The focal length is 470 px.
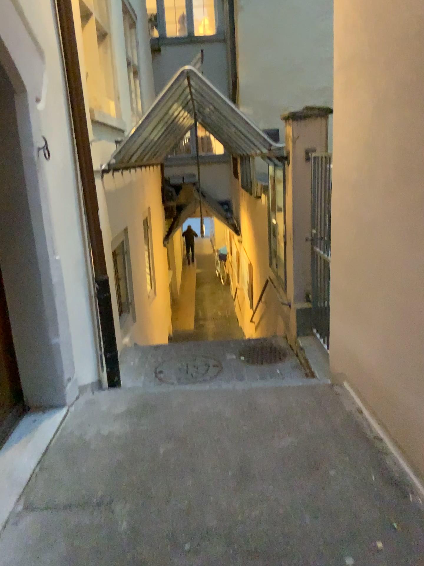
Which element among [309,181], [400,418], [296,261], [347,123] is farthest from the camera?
[296,261]

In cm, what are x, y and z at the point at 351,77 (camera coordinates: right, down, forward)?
(75, -106, 249)

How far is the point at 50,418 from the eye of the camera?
267 cm

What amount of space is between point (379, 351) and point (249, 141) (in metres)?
3.03

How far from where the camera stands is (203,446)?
2.32 metres

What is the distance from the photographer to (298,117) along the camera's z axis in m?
4.19

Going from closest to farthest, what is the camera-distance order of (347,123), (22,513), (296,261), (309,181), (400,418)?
(22,513)
(400,418)
(347,123)
(309,181)
(296,261)

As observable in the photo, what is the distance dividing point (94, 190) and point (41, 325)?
51.7 inches

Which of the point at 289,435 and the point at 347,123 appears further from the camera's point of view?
the point at 347,123

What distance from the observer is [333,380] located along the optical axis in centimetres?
321

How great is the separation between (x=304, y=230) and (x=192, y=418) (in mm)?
2380

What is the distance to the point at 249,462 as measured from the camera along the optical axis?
2.18m

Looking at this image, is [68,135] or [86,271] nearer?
[68,135]

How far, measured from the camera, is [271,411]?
8.68 ft

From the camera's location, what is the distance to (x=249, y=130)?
4703 mm

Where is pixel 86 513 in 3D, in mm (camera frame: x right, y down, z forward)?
(-502, 948, 1880)

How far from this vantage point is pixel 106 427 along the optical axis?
2.57 meters

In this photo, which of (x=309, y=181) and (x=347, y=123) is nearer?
(x=347, y=123)

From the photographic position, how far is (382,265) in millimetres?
2217

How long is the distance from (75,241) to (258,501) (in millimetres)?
2287

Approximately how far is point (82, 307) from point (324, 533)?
2402 millimetres

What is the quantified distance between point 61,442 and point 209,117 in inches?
132

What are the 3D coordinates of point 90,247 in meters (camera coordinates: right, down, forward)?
(-0.94, -0.23, 3.66)
